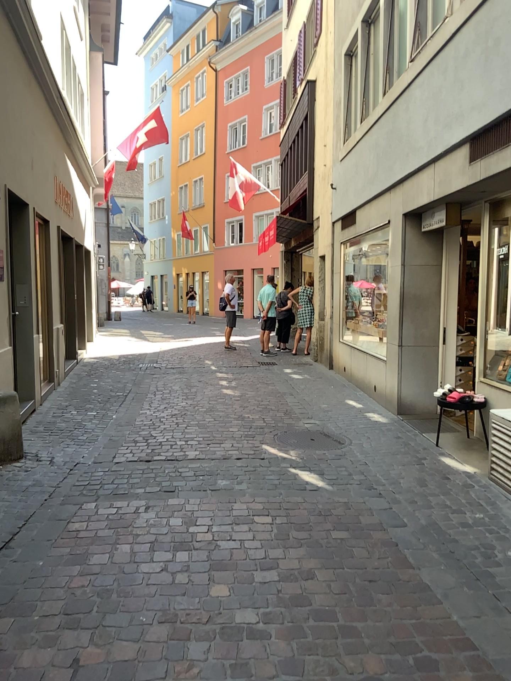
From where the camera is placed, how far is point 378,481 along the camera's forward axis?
13.8 feet

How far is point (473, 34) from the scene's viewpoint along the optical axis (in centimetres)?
411

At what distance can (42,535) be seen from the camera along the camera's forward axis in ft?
10.5

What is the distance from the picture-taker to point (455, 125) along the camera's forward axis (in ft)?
14.4

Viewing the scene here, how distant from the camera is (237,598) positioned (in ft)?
8.31

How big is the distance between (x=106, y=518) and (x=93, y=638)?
119cm

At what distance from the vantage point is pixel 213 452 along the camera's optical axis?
4824 millimetres

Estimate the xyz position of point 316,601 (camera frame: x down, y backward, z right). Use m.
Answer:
(1.17, -2.53, 0.27)

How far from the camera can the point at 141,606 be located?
8.09ft

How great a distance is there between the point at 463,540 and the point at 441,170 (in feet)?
10.1

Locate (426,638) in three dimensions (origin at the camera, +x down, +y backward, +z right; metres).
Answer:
(1.20, -2.28, 0.68)

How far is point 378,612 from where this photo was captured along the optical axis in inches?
96.7

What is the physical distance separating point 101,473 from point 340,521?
186 centimetres

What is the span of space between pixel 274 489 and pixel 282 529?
2.23 feet

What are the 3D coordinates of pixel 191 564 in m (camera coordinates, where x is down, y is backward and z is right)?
(1.13, -2.85, -0.33)

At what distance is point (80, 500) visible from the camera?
372cm
